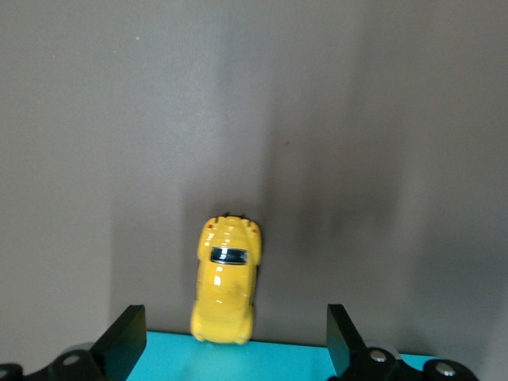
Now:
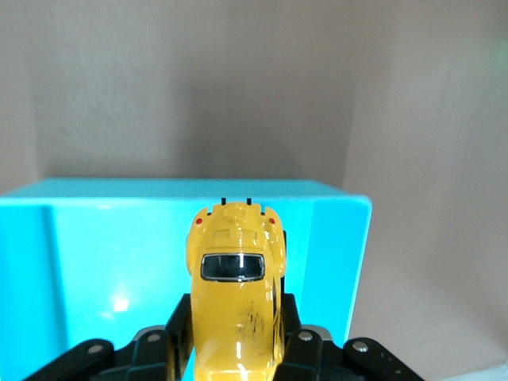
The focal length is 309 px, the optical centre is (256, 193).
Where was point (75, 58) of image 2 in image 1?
[160, 196]
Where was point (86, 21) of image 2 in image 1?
[178, 156]
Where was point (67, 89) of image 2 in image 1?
[147, 229]
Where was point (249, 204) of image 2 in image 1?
moved
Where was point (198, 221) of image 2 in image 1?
moved
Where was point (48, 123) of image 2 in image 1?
[123, 264]
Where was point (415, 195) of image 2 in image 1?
out of view
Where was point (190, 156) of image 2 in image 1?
[281, 311]
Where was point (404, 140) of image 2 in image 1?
out of view
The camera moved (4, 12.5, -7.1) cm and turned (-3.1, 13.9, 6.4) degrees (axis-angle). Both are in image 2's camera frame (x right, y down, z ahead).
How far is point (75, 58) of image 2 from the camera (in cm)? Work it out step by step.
Match in image 1: (160, 196)
Lens distortion: small
Corrected for the turn = (160, 196) rotated by (3.1, -13.9, -6.4) degrees = (69, 195)
Disparity in y = 195 - 58 = 137 px
Pixels from centre = 195 - 193 = 2 px
Depth = (focal length * move down - pixels from centre * move ahead) / disparity = (309 * 12.5 - 2 * (-7.1)) / 137 = (3862.5 - (-14.2)) / 137 = 3876.7 / 137 = 28.3 cm
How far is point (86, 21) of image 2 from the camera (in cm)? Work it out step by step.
Match in image 1: (178, 156)
Lens distortion: small
Corrected for the turn = (178, 156) rotated by (3.1, -13.9, -6.4) degrees = (85, 149)
Disparity in y = 149 - 21 = 128 px
Pixels from centre = 149 - 193 = -44 px
Depth = (focal length * move down - pixels from centre * move ahead) / disparity = (309 * 12.5 - (-44) * (-7.1)) / 128 = (3862.5 - 312.4) / 128 = 3550.1 / 128 = 27.7 cm
